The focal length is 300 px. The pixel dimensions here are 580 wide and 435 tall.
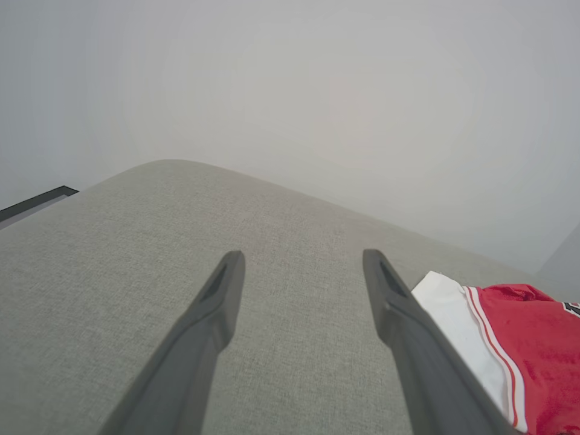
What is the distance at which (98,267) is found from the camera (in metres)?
0.264

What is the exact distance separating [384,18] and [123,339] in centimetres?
65.4

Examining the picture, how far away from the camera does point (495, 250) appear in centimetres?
73.3

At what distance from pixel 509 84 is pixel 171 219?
672mm

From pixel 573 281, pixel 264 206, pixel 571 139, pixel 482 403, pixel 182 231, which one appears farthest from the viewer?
pixel 573 281

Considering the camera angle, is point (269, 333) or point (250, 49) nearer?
point (269, 333)

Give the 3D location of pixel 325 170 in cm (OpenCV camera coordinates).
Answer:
(8.8, -11.4, 72.7)

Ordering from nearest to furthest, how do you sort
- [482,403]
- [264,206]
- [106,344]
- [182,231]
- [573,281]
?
[482,403], [106,344], [182,231], [264,206], [573,281]

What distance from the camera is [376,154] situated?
681mm

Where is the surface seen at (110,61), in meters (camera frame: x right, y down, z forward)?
(-0.438, -0.382, 0.726)

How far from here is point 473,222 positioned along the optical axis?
709 mm

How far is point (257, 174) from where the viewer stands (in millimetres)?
772

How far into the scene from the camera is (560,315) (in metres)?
0.280

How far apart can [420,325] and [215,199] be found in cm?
36.9

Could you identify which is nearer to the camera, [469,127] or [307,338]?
[307,338]

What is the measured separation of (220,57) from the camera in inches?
25.85

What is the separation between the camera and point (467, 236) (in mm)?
730

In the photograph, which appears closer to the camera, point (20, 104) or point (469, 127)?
point (469, 127)

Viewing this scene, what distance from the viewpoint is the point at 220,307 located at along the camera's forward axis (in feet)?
0.258

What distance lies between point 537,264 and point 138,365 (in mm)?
914

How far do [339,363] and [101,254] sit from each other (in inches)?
9.09

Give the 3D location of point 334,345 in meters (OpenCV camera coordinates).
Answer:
(0.037, 0.108, 0.250)

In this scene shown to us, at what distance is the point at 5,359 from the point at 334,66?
0.647 meters
